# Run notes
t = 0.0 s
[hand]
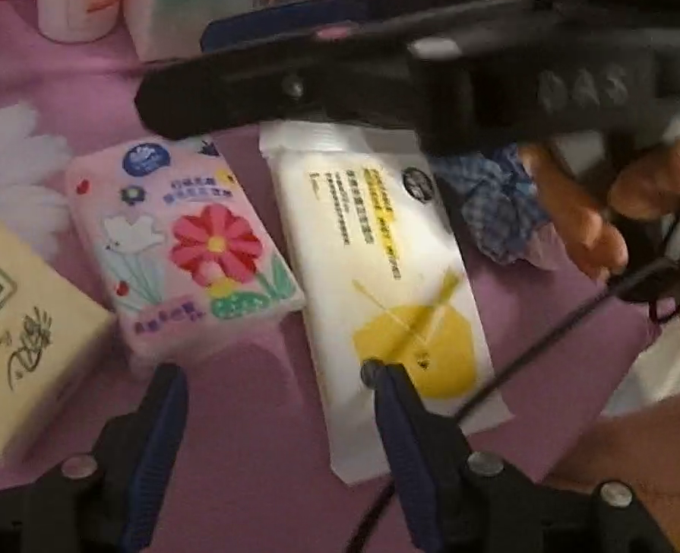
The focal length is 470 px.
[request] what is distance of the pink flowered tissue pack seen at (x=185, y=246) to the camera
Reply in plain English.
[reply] The distance from the camera to the pink flowered tissue pack seen at (x=185, y=246) is 129mm.
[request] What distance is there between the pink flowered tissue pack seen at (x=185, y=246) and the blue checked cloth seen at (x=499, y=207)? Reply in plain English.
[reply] The Euclidean distance from the pink flowered tissue pack seen at (x=185, y=246) to the blue checked cloth seen at (x=499, y=207) measures 138mm.
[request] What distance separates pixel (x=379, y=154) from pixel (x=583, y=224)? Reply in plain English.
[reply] Pixel (x=379, y=154) and pixel (x=583, y=224) sit about 86mm from each other.
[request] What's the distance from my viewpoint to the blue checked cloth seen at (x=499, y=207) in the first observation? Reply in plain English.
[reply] Seen from the camera, the blue checked cloth seen at (x=499, y=207) in the first observation lies at a depth of 200mm.
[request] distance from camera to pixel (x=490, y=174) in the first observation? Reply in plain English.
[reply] Pixel (x=490, y=174) in the first observation has a depth from the camera of 197mm.
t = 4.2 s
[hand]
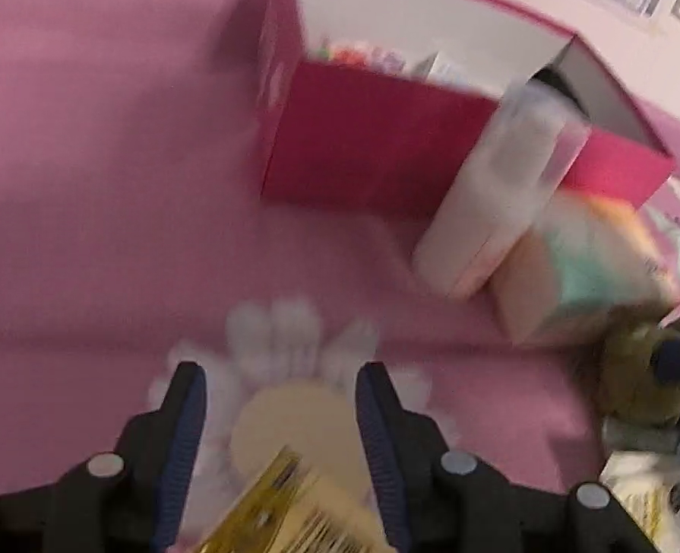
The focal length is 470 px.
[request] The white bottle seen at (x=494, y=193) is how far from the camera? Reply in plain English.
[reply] The z-distance from the camera to the white bottle seen at (x=494, y=193) is 200mm.
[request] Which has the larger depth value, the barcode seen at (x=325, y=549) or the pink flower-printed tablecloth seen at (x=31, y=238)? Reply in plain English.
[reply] Between the barcode seen at (x=325, y=549) and the pink flower-printed tablecloth seen at (x=31, y=238), the one lying at greater depth is the pink flower-printed tablecloth.
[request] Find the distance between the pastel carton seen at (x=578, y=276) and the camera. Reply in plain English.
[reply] The picture puts the pastel carton seen at (x=578, y=276) at a depth of 212mm.
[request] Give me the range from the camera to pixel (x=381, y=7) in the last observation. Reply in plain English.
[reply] From where the picture was taken, pixel (x=381, y=7) in the last observation is about 324mm away.
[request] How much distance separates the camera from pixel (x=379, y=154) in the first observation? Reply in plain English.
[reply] Along the camera's viewing axis, pixel (x=379, y=154) in the first observation is 183mm out.
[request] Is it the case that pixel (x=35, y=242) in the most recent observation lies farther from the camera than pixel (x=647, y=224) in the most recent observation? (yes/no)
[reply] No.
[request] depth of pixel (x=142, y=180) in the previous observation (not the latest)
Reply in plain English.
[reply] The distance from the camera to pixel (x=142, y=180) in the previous observation (not the latest) is 133mm.
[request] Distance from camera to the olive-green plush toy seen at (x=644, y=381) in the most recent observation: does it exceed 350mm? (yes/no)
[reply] No.
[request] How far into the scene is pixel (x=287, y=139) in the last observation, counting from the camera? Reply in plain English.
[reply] Seen from the camera, pixel (x=287, y=139) in the last observation lies at a depth of 218mm.
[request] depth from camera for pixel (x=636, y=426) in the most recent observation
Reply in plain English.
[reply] From where the picture was taken, pixel (x=636, y=426) in the most recent observation is about 226mm away.
